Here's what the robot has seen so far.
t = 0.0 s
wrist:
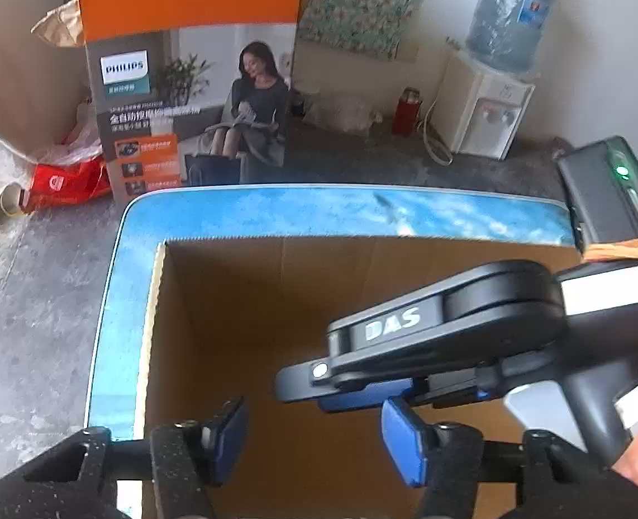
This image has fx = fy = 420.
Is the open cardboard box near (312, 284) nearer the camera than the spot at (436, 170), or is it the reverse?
open cardboard box near (312, 284)
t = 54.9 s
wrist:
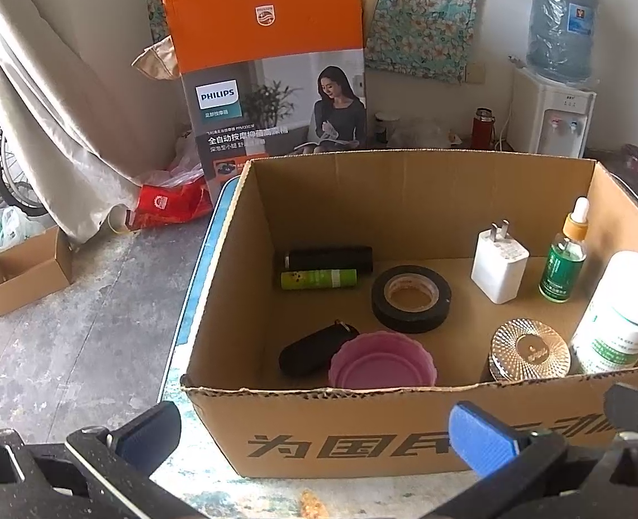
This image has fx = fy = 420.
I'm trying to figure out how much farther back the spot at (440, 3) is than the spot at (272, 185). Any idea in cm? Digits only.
99.0
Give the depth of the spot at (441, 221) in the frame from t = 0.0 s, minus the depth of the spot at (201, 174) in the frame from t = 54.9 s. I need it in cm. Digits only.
-79.2
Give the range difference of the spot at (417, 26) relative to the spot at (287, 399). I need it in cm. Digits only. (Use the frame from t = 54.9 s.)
124.5
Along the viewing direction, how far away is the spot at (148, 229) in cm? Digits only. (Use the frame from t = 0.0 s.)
39.2
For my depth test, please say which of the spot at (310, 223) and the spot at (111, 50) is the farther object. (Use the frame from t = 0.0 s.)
spot at (111, 50)
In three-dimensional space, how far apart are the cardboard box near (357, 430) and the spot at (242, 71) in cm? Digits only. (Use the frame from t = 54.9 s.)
93.2
